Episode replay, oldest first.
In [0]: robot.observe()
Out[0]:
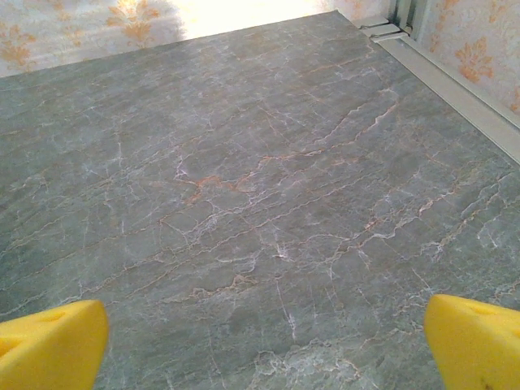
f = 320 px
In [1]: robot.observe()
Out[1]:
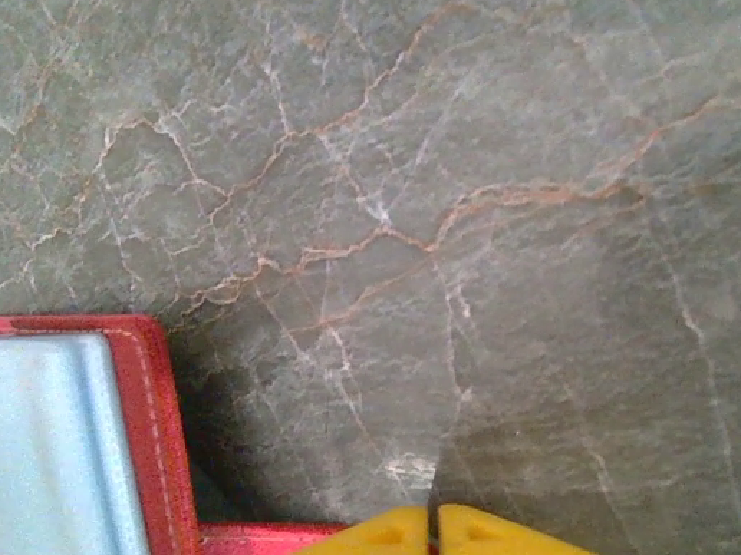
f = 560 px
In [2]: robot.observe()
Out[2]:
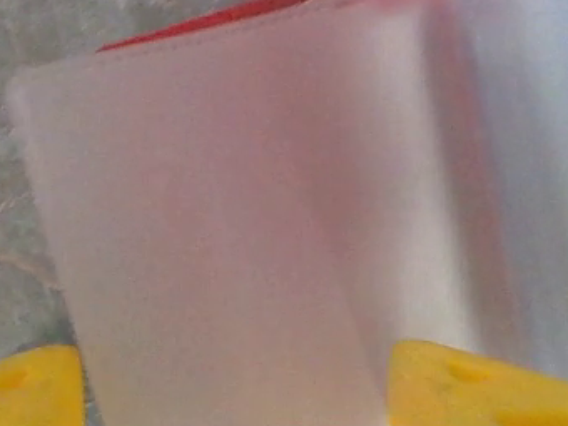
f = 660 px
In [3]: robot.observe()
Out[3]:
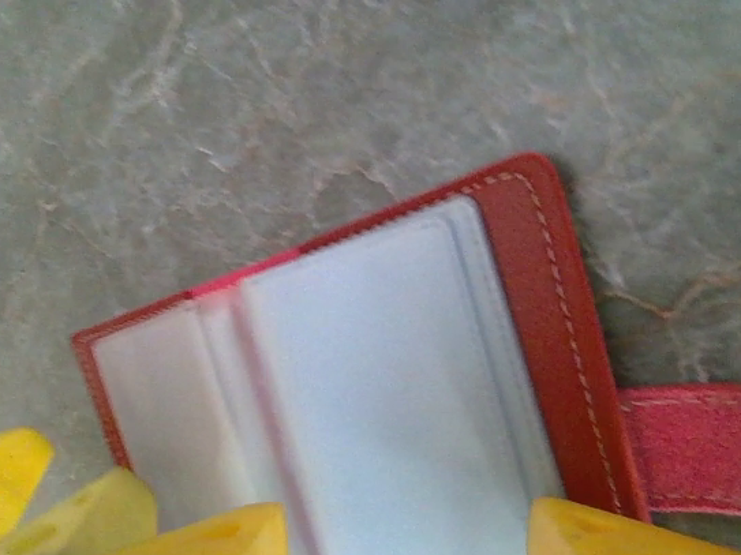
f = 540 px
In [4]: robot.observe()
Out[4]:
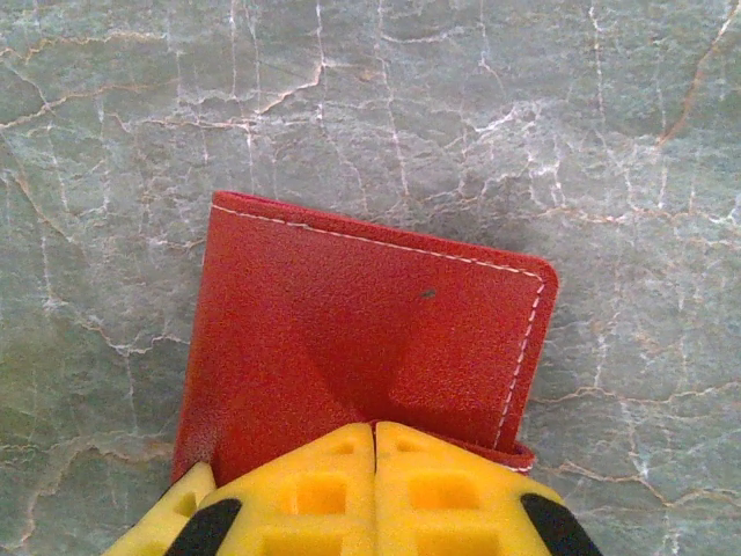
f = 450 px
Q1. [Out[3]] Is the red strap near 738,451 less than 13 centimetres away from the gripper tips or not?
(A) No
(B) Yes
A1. (B) Yes

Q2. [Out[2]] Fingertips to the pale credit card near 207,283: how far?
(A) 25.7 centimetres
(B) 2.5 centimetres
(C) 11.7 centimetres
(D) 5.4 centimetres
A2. (D) 5.4 centimetres

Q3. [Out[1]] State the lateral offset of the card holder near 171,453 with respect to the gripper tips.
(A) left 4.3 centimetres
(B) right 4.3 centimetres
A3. (A) left 4.3 centimetres

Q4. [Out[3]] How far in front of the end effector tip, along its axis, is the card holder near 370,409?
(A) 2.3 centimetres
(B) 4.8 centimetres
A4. (A) 2.3 centimetres

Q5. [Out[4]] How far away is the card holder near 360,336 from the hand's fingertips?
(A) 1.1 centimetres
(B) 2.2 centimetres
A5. (B) 2.2 centimetres

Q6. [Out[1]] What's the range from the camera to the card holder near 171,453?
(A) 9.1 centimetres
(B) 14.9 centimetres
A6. (A) 9.1 centimetres

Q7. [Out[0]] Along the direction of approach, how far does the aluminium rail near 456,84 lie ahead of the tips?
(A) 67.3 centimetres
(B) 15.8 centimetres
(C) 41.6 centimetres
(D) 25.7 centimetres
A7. (D) 25.7 centimetres

